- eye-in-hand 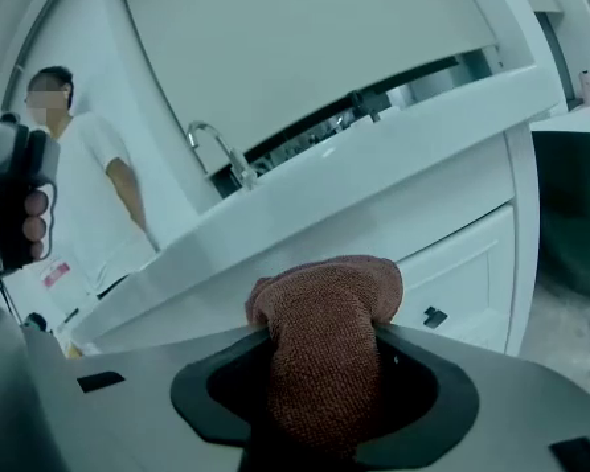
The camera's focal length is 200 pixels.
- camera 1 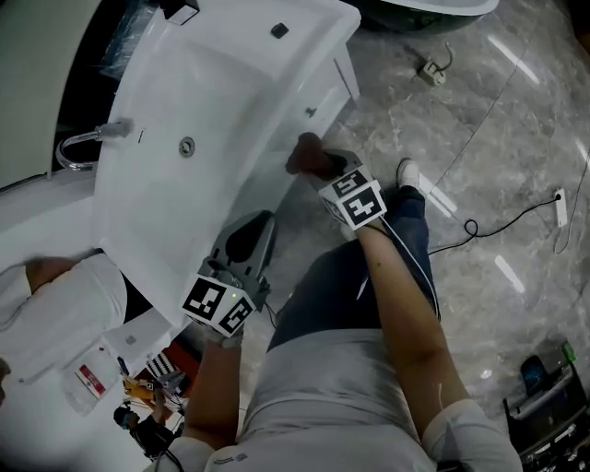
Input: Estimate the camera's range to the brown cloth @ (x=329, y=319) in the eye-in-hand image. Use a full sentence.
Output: The brown cloth @ (x=329, y=319) in the eye-in-hand image sits about 8.1 cm away.
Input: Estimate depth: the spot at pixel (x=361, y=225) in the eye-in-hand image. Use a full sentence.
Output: The spot at pixel (x=361, y=225) in the eye-in-hand image sits about 19.4 cm away.
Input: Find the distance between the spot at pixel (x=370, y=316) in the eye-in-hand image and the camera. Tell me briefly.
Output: I'd estimate 8.2 cm.
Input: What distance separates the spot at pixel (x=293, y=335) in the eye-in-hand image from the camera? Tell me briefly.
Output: Roughly 8.0 cm.
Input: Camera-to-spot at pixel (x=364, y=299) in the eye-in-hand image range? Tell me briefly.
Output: Roughly 8.6 cm.
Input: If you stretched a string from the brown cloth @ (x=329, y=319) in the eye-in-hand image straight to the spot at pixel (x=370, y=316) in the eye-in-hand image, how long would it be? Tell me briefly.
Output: My estimate is 1.9 cm.
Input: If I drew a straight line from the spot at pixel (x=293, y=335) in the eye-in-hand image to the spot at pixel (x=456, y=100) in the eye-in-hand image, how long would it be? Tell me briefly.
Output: The distance is about 19.2 cm.
